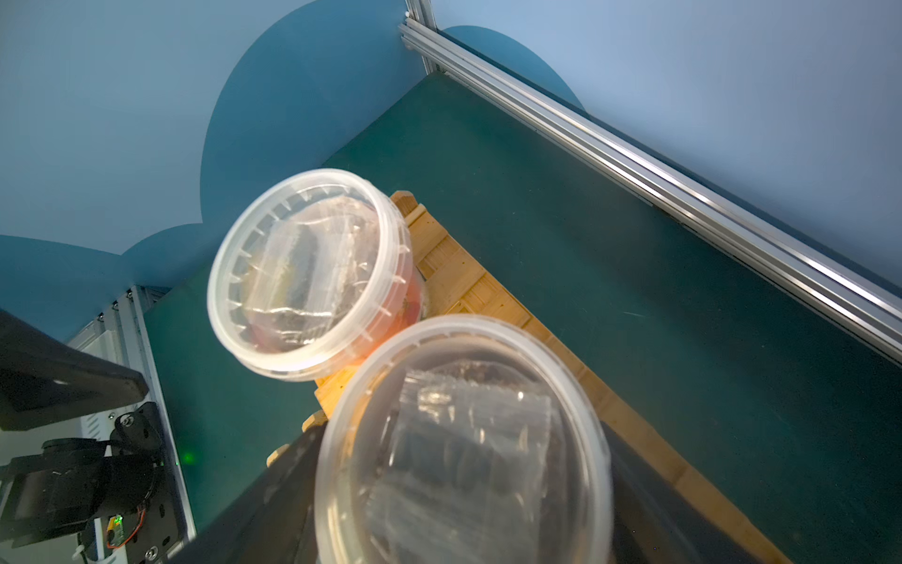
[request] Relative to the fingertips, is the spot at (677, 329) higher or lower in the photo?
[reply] In the photo, the spot at (677, 329) appears higher than the fingertips.
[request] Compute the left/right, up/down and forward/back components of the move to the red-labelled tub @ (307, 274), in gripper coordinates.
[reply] The gripper should go 0.049 meters left, 0.038 meters up and 0.029 meters forward.
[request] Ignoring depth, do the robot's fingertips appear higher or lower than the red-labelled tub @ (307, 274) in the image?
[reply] The robot's fingertips are lower in the image.
